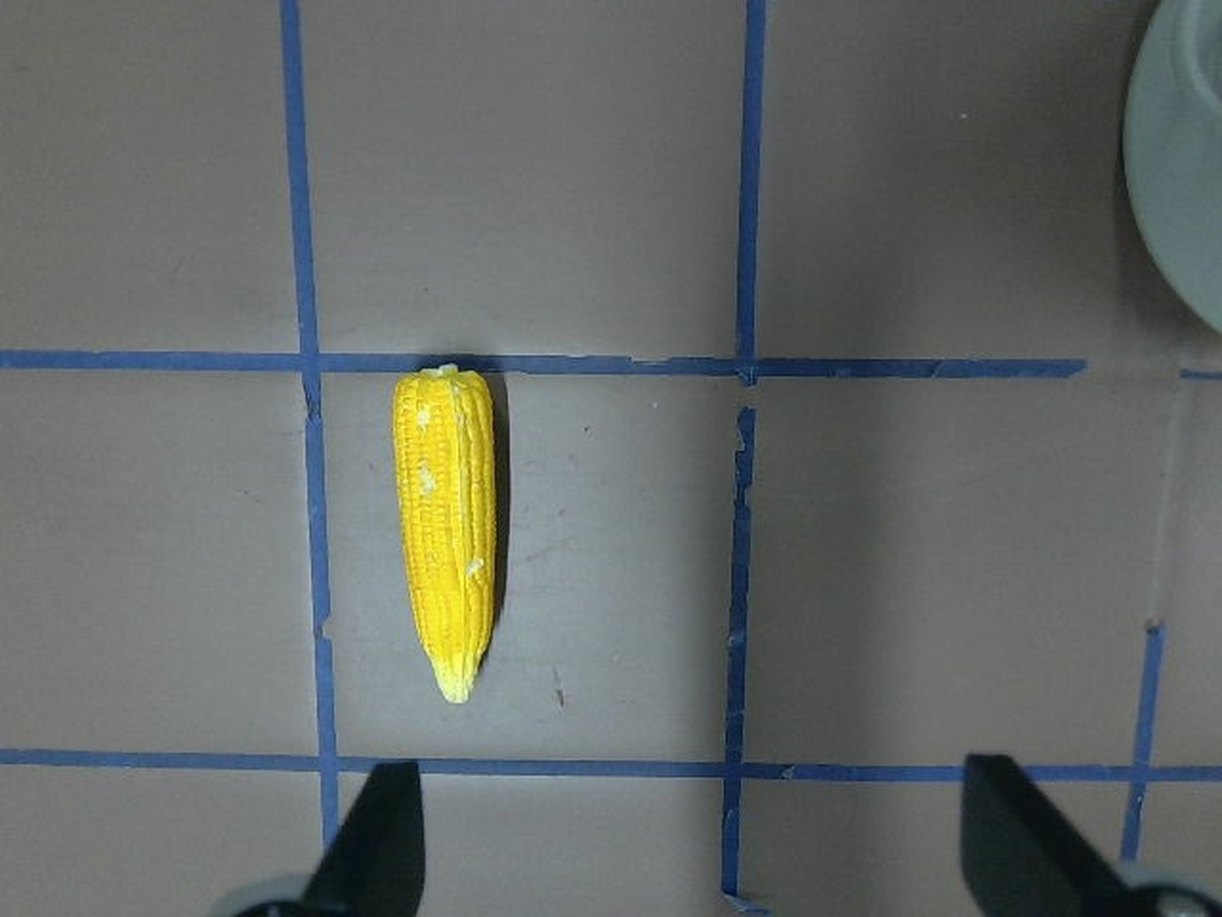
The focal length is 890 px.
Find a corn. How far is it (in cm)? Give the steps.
Position in the image: (443, 405)
Edges: (439, 368), (454, 702)
Apparent span = √((454 - 439)² + (702 - 368)²) = 334 px
Physical span ≈ 16.0 cm
Distance from the camera = focal length · physical span / apparent span = 890 · 16.0 / 334 = 42.6 cm
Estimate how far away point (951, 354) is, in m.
0.41
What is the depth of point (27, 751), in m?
0.47
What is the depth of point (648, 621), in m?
0.45
